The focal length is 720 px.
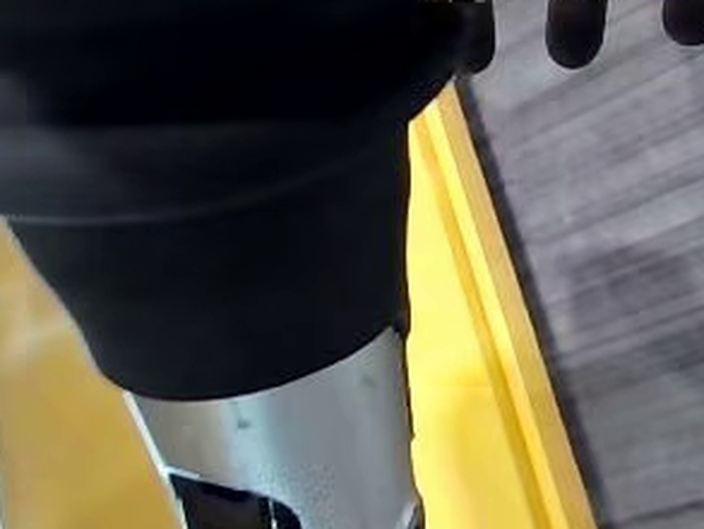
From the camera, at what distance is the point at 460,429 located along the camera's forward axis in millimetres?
462

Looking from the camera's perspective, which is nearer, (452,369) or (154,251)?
(154,251)

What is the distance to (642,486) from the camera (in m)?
0.592

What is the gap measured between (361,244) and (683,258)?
59.1cm

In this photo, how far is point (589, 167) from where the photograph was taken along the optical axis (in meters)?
0.633

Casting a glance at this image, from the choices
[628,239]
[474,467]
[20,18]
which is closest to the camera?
[20,18]

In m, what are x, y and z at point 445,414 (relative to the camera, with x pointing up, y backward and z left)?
(-0.096, -0.468, -0.061)

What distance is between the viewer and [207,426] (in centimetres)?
6.7

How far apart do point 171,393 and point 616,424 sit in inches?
23.90

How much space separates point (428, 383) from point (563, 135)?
0.298 metres

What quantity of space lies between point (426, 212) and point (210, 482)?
42.4 centimetres

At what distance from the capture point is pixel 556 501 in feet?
1.444

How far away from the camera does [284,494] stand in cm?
7.3

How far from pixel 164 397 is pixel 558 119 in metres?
0.639

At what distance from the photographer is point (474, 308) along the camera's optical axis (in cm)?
47.1

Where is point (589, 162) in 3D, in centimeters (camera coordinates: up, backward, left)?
(9.2, -63.3, -21.5)

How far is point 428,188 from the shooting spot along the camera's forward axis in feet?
1.603

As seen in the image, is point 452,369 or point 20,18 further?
point 452,369

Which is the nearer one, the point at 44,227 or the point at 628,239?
the point at 44,227

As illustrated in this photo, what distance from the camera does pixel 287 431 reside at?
0.228ft

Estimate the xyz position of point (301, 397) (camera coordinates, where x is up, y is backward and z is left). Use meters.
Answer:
(-0.012, -0.069, 0.004)

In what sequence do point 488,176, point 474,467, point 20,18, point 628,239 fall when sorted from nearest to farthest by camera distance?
point 20,18 → point 474,467 → point 628,239 → point 488,176
